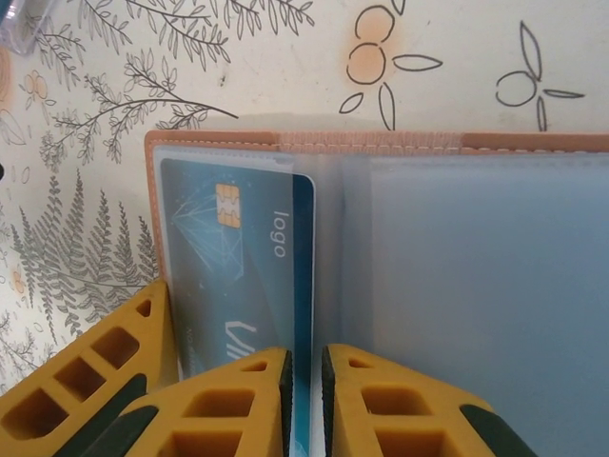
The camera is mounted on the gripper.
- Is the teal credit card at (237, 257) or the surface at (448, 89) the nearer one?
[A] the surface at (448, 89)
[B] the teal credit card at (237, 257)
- A
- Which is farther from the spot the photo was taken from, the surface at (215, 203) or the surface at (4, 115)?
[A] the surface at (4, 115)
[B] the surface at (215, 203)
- A
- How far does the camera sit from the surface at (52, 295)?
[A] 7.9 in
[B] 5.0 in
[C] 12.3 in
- A
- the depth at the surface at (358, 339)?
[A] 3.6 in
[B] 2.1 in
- A
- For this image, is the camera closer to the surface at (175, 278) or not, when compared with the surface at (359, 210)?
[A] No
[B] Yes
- A
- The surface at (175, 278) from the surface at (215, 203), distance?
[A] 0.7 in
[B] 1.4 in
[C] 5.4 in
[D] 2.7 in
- B
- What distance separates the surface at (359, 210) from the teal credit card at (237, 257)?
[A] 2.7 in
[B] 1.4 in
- B
